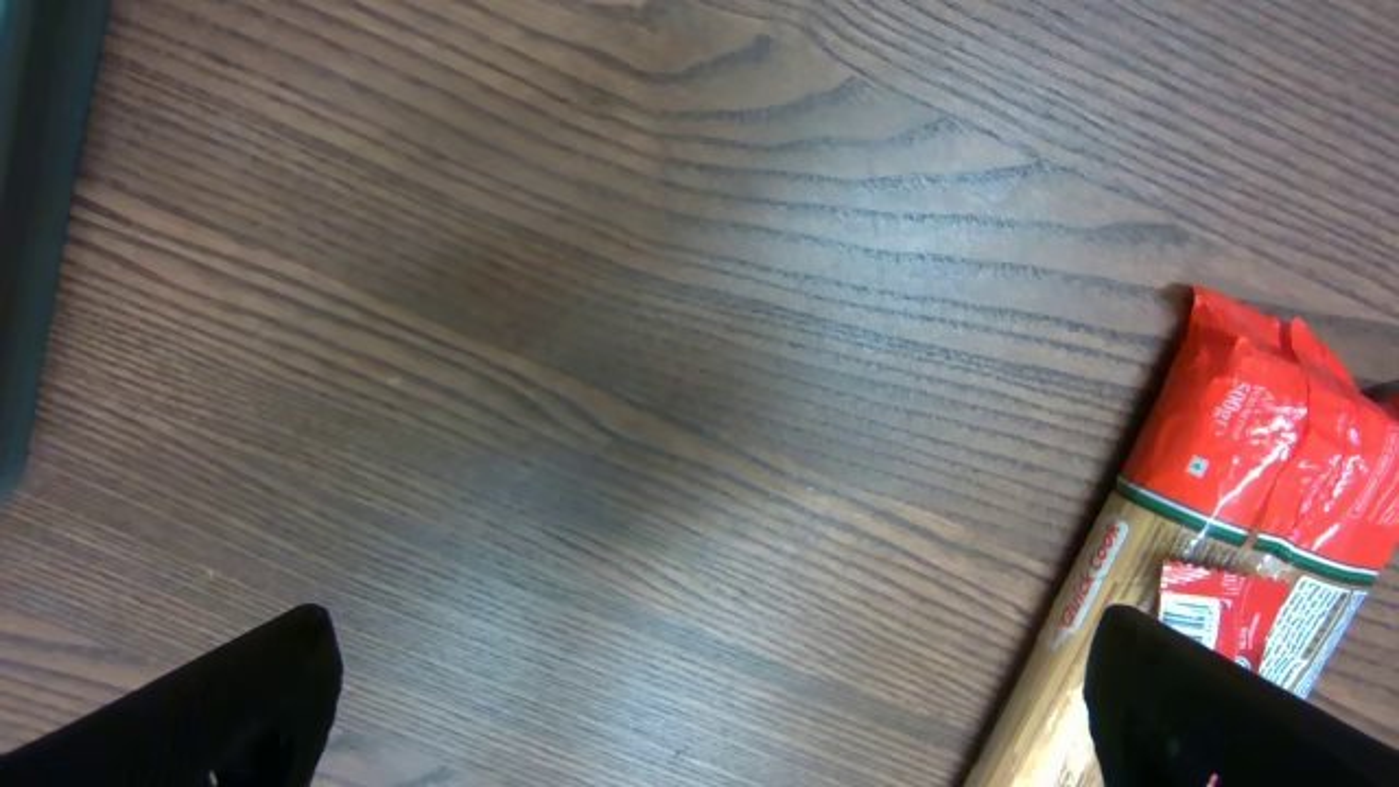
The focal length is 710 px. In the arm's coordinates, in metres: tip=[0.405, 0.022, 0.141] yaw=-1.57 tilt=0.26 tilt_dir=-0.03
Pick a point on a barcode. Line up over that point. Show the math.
Barcode: pixel (1188, 611)
Going straight down, the gripper lands at: (696, 411)
Offset right in the picture ≈ 0.150 m
Offset up in the picture ≈ -0.052 m
Picture right, in the arm's axes = (cos(yaw), sin(yaw)) = (cos(-1.57), sin(-1.57)) = (0.001, -1.000)
Picture up, in the arm's axes = (-sin(yaw), cos(yaw)) = (1.000, 0.001)
Move = offset right * picture right + offset up * picture up = 0.150 * (0.001, -1.000) + (-0.052) * (1.000, 0.001) = (-0.052, -0.150) m
New position = tip + move = (0.405, 0.022) + (-0.052, -0.150) = (0.353, -0.128) m
Length of the move = sqrt((-0.052)^2 + (-0.150)^2) = 0.159 m
Lined up before the move (within 0.02 m)? 0.159 >= 0.02, so no
